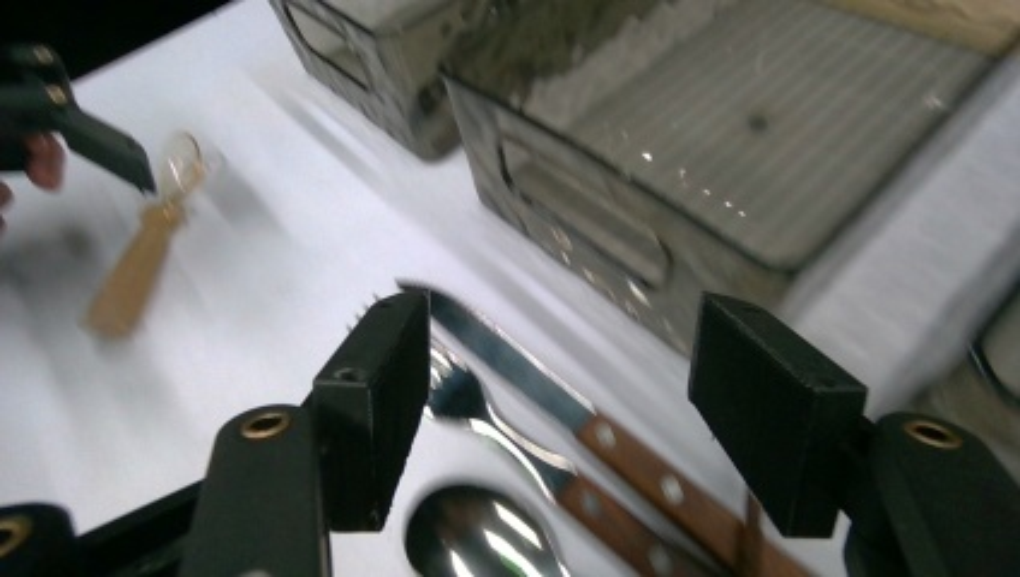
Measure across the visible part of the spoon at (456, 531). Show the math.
Actual size: about 4.4 cm
Edge pixels: (407, 531), (542, 531)
Apparent size = 542 - 407 = 135 px
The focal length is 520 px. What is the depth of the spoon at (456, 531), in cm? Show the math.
Distance from the camera = focal length * actual size / apparent size = 520 * 4.4 / 135 = 16.9 cm
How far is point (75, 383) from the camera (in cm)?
24.2
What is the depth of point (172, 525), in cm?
6.1
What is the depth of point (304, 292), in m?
0.251
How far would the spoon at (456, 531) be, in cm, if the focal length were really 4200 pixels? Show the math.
Distance from the camera = focal length * actual size / apparent size = 4200 * 4.4 / 135 = 136.9 cm
